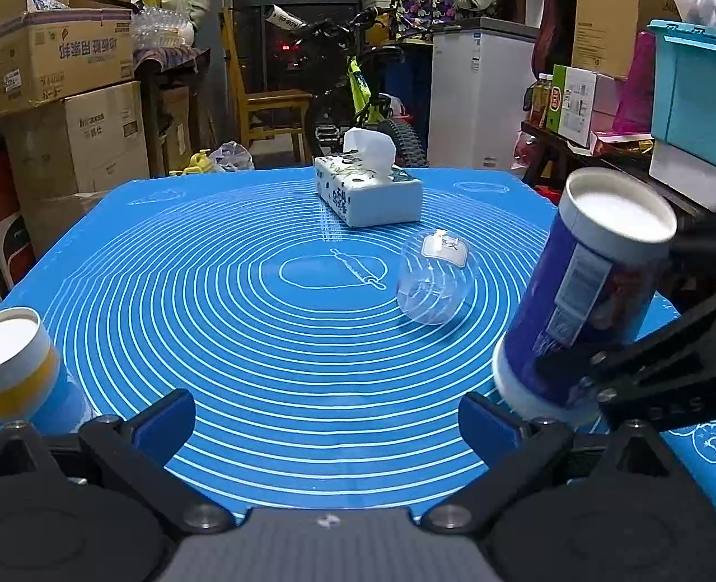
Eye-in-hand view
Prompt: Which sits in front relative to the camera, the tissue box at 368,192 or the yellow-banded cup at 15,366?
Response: The yellow-banded cup is nearer.

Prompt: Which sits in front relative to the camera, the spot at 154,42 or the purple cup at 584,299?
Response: The purple cup at 584,299 is nearer.

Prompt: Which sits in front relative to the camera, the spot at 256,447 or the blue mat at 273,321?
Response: The spot at 256,447 is nearer.

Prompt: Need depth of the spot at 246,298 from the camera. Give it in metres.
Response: Depth: 0.326 m.

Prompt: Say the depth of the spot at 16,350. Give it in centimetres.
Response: Roughly 13.3 cm.

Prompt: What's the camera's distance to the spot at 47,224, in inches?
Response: Roughly 34.1 in from the viewpoint.

